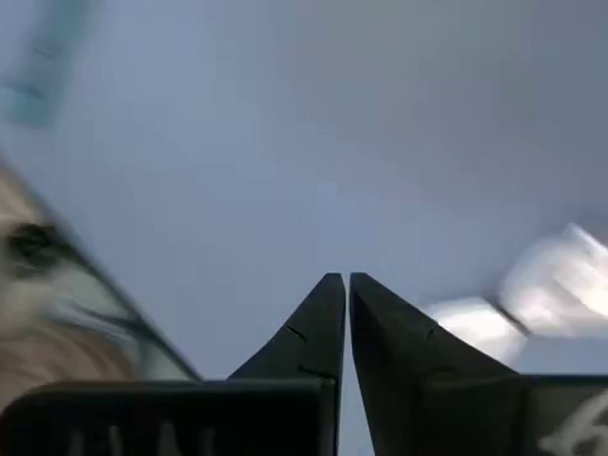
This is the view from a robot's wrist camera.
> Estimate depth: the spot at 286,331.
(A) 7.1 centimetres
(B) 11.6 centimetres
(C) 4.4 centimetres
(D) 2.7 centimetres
(A) 7.1 centimetres
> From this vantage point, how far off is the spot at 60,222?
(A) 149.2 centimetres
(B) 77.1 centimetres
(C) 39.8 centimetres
(C) 39.8 centimetres
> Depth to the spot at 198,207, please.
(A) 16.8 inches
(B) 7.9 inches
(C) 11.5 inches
(C) 11.5 inches
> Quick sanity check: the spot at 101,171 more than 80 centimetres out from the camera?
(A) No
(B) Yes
(A) No
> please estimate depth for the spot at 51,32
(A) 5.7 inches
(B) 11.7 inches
(B) 11.7 inches
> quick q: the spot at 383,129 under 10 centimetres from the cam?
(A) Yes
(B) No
(B) No
